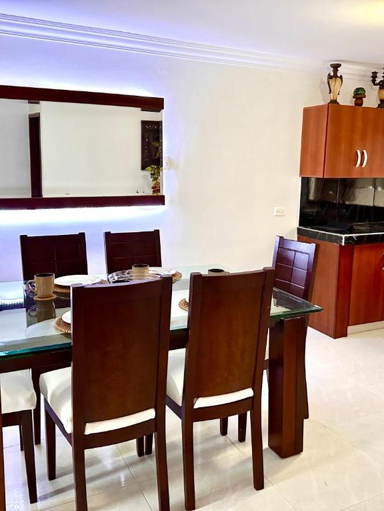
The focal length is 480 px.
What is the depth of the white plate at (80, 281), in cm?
258.6
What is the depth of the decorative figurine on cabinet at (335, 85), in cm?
413.3
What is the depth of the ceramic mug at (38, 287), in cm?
236.5
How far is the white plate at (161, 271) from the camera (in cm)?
289.6
